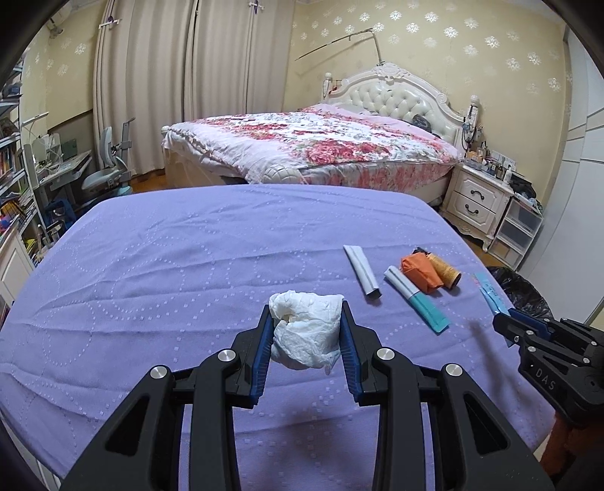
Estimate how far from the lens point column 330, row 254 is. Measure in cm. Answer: Close to 28.4 cm.
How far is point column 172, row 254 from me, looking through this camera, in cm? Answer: Looks like 25.8 cm.
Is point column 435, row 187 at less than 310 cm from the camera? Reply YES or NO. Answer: YES.
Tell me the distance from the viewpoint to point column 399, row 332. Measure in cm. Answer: That's 19.9 cm.
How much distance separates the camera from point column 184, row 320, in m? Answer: The depth is 0.187 m.
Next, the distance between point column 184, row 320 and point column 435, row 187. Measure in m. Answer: It comes to 1.681 m.
